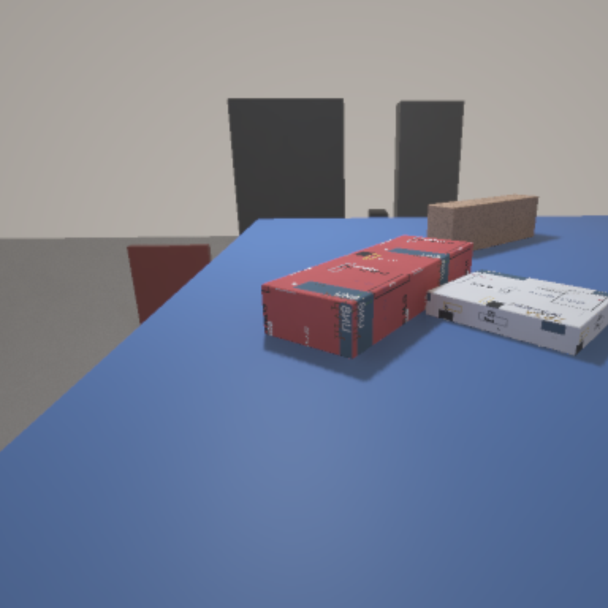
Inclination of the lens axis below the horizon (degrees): 19
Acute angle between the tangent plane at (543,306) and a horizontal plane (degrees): 0
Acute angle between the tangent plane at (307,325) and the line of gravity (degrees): 0
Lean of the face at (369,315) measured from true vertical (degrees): 0
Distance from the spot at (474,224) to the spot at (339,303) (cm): 41.0
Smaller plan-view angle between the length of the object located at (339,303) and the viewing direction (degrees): 40
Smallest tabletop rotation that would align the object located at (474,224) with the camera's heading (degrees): 57
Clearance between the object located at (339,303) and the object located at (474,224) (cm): 10.1
